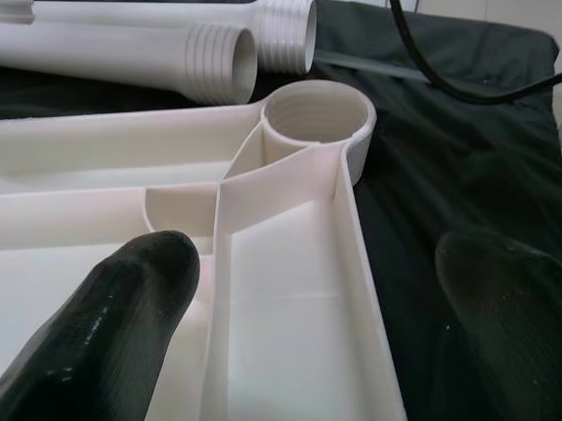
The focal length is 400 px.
| deeper object, the spot at (340,409) vs the spot at (551,364) | The spot at (340,409) |
| Euclidean distance the spot at (189,174) to the spot at (533,388) | 228 mm |
| distance camera to the spot at (346,235) | 210 mm |
| measured depth of the spot at (227,238) | 218 mm |
